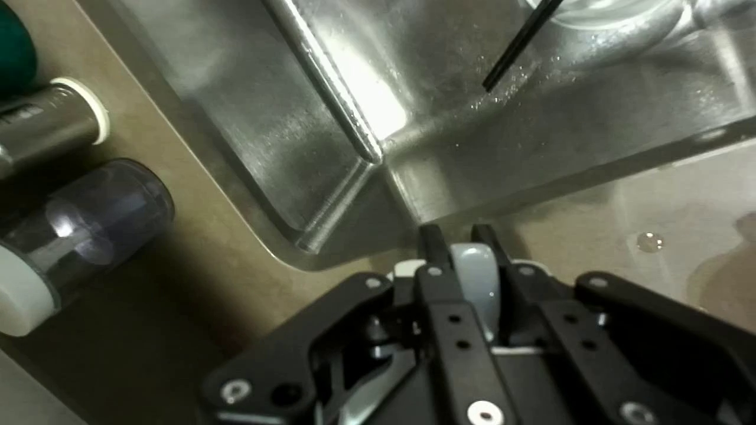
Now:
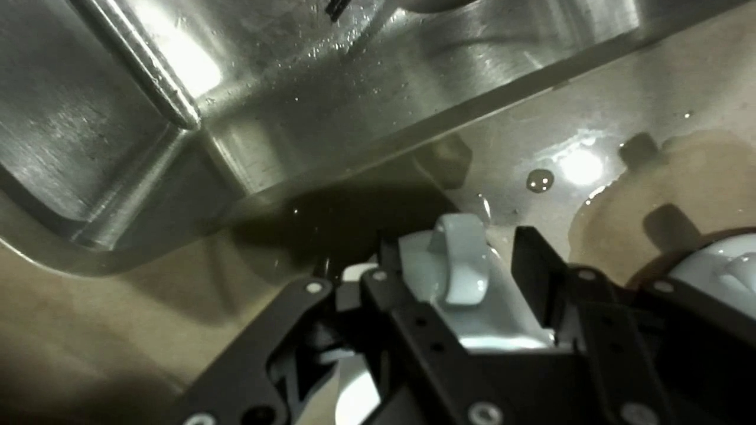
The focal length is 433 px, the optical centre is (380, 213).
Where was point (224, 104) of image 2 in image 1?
[401, 144]
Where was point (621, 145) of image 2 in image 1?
[736, 219]
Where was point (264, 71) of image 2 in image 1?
[434, 119]
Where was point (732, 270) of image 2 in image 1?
out of view
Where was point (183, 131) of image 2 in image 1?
[370, 164]
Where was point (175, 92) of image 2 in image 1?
[366, 135]
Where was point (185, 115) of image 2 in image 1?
[372, 152]
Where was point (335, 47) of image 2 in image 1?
[495, 100]
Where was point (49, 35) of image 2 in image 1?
[292, 101]
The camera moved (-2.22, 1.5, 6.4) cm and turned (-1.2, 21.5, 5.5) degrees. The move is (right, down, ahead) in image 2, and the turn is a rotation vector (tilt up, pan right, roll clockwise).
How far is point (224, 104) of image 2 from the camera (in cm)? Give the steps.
Match in image 1: (401, 144)
Lens distortion: small
With the camera's turn undone = (401, 144) rotated by (1.2, -21.5, -5.5) degrees = (225, 137)
Shift in y = 137 - 104 = 33 px
Pixels from centre = 137 - 213 = -76 px
Depth = (focal length × move down - pixels from centre × move ahead) / shift = (433 × 1.5 - (-76) × 6.4) / 33 = (649.5 - (-486.4)) / 33 = 1135.9 / 33 = 34.4 cm
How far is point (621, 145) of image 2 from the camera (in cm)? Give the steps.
Match in image 1: (736, 219)
Lens distortion: small
With the camera's turn undone = (736, 219) rotated by (1.2, -21.5, -5.5) degrees = (519, 189)
Shift in x = 519 - 621 = -102 px
Pixels from centre = 519 - 380 = 139 px
Depth = (focal length × move right - pixels from centre × move ahead) / shift = (433 × (-2.22) - 139 × 6.4) / (-102) = (-961.26 - 889.6) / (-102) = -1850.86 / (-102) = 18.1 cm
